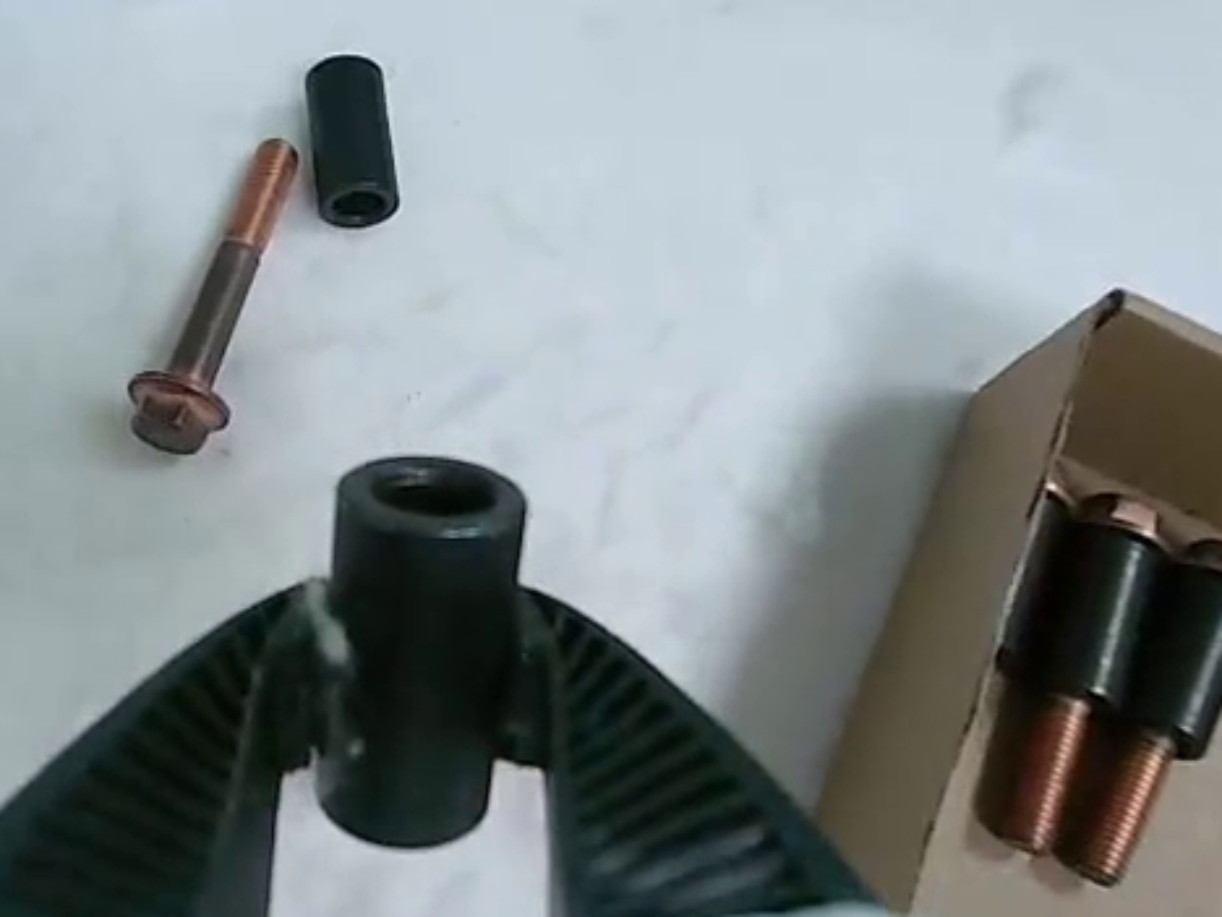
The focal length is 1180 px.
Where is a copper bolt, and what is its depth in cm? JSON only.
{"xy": [1108, 839], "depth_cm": 22.3}
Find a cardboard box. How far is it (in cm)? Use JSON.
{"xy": [1142, 401], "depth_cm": 23.3}
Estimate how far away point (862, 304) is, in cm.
26.9
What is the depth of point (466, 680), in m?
0.125
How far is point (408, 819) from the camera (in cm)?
12.9
